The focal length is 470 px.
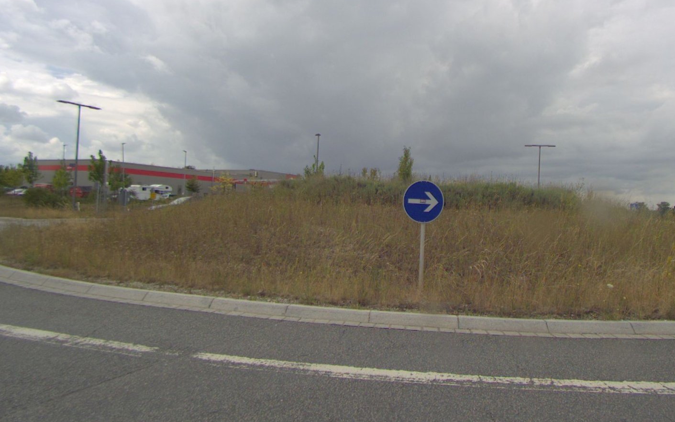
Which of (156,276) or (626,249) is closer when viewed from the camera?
(156,276)

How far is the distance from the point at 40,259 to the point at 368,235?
5.83 meters

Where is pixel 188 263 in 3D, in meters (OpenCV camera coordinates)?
(-2.72, 0.93, 8.97)

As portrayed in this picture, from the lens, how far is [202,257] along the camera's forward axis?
8.67m

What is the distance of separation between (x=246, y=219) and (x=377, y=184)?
4.15m

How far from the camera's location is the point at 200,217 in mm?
11960

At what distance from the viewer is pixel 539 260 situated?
8202 millimetres

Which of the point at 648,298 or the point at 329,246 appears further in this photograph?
the point at 329,246

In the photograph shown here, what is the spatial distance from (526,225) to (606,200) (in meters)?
4.83

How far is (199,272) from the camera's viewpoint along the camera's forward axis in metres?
7.26

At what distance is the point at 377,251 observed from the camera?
343 inches

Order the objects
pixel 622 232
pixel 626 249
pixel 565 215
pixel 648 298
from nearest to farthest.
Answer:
pixel 648 298
pixel 626 249
pixel 622 232
pixel 565 215

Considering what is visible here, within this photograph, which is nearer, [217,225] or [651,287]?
[651,287]

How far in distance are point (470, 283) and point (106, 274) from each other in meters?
5.68

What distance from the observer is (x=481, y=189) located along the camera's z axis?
43.2 ft

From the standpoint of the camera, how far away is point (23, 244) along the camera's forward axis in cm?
987

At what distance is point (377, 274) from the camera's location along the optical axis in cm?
691

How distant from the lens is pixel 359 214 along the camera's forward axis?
11.0m

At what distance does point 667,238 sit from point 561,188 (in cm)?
402

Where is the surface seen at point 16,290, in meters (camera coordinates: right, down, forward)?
(-4.46, 1.06, 7.04)

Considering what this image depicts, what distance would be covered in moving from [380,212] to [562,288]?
5.88 metres

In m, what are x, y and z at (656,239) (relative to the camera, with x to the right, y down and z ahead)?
(7.23, 0.64, 10.15)

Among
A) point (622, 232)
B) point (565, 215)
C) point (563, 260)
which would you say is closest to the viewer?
point (563, 260)
